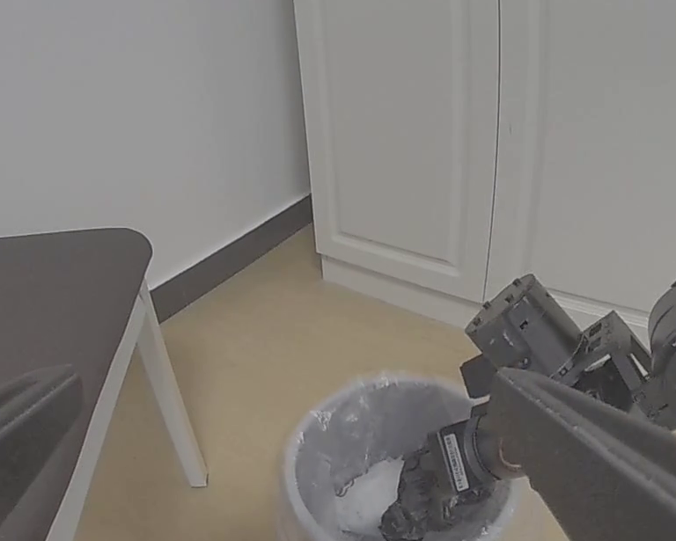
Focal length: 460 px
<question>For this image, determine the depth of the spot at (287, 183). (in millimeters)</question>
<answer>about 1263 mm</answer>
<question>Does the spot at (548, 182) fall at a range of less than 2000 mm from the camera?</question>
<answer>yes</answer>
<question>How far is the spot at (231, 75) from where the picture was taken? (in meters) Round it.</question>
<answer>about 0.97 m</answer>
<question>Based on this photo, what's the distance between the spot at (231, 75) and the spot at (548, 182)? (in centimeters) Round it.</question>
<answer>about 72 cm</answer>
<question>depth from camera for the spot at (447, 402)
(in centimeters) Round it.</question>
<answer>about 54 cm</answer>
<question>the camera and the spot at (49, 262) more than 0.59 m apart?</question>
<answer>no</answer>
